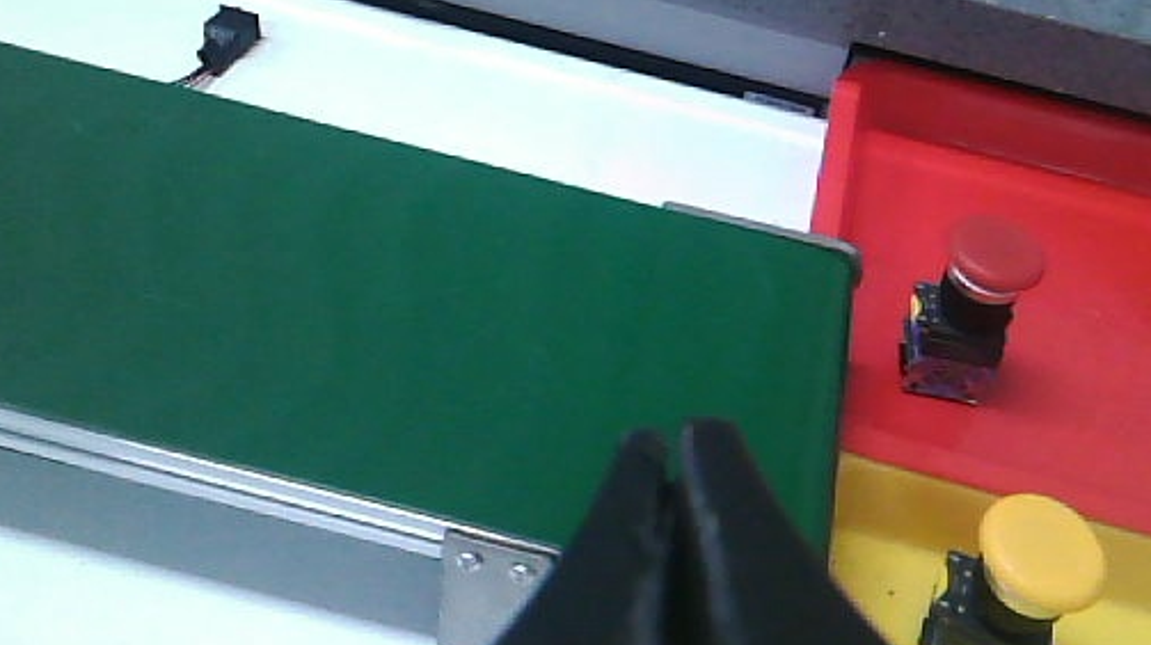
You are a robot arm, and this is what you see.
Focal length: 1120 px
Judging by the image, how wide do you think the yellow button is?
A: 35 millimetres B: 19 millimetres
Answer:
A: 35 millimetres
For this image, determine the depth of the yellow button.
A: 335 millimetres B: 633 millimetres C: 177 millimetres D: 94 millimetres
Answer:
A: 335 millimetres
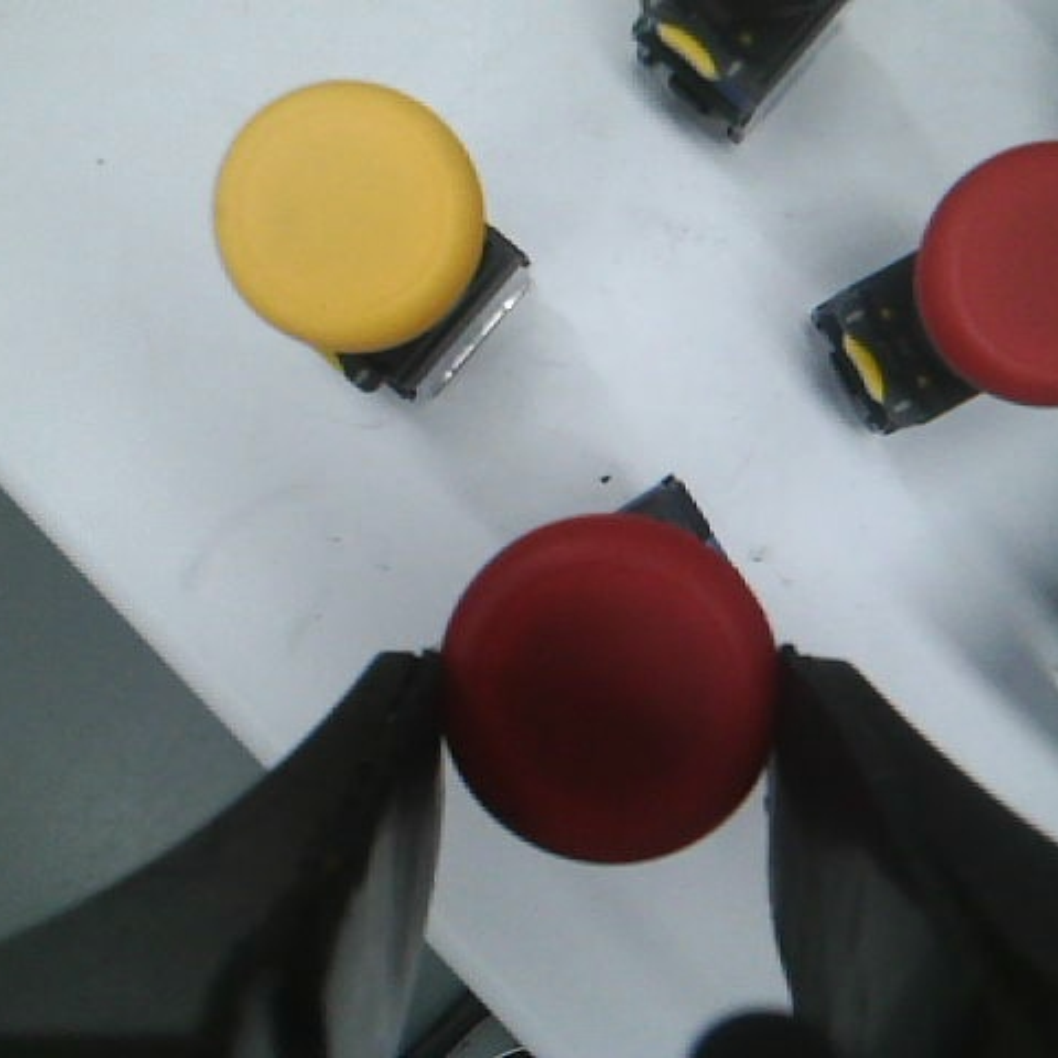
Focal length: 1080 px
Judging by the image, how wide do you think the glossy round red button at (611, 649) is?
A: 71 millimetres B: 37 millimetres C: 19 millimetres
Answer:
B: 37 millimetres
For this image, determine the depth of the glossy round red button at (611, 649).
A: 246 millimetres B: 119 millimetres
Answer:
B: 119 millimetres
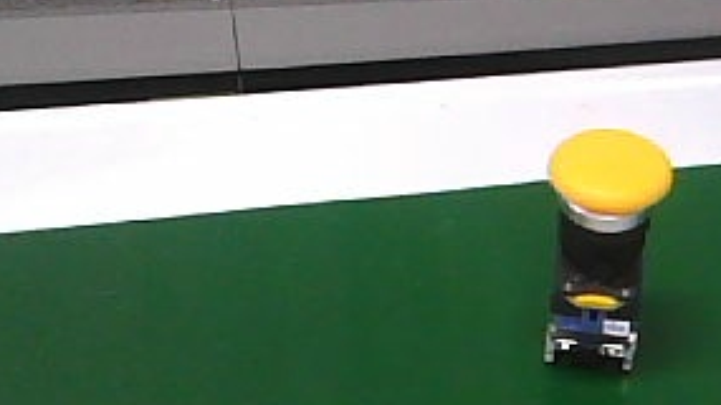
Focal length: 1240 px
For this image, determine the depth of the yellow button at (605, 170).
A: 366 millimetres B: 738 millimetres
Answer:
A: 366 millimetres
